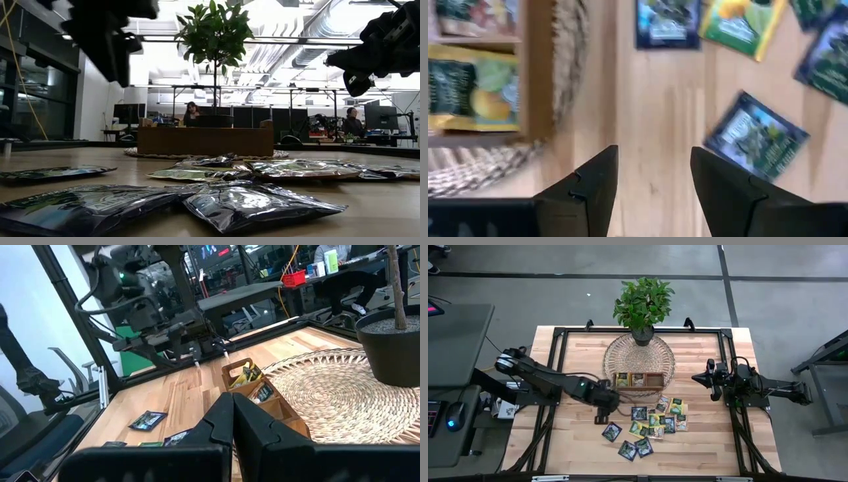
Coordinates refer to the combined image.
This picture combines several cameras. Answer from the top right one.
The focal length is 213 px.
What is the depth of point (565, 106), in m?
0.214
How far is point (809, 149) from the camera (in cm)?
20.6
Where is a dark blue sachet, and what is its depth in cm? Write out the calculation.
Location: (754, 134)
Edge pixels: (723, 118), (790, 162)
Apparent size = sqrt((790 - 723)^2 + (162 - 118)^2) = 80 px
True size: about 7.8 cm
Distance = focal length * true size / apparent size = 213 * 7.8 / 80 = 20.8 cm
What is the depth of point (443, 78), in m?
0.160
